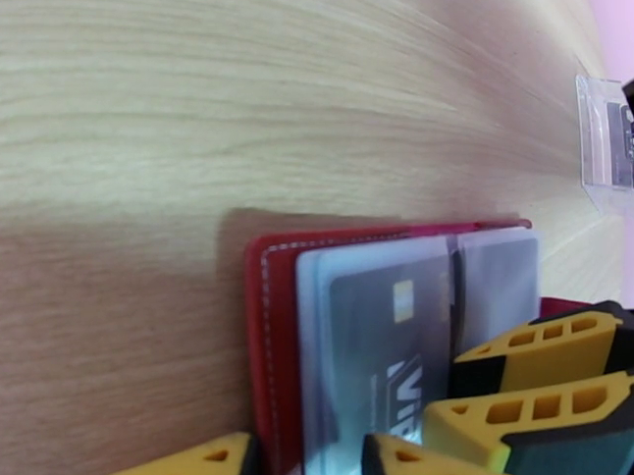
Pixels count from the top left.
Input: What is the projected distance from the fingertips to the holder @ 619,152 along the approach direction?
Output: Approx. 21.1 cm
Input: Do we move right or left to line up with the holder @ 619,152?
Output: Right
